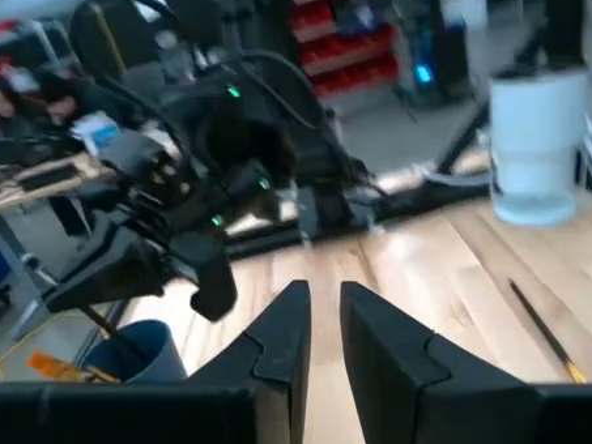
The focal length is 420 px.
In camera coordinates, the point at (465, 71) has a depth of 3.69 metres.
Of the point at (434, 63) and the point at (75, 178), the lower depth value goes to the point at (75, 178).
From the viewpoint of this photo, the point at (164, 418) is 0.03 metres away.
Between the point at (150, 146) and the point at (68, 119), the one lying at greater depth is the point at (68, 119).
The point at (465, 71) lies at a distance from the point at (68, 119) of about 3.14 metres.
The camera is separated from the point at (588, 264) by 0.48 metres.
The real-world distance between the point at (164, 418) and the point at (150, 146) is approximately 0.29 metres.
